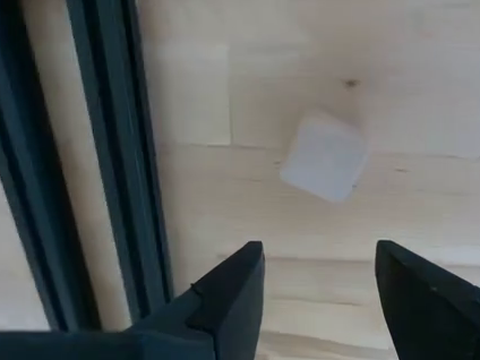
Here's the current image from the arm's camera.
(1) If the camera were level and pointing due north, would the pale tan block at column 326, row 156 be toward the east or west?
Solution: east
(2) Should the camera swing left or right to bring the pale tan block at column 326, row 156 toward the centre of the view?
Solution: right
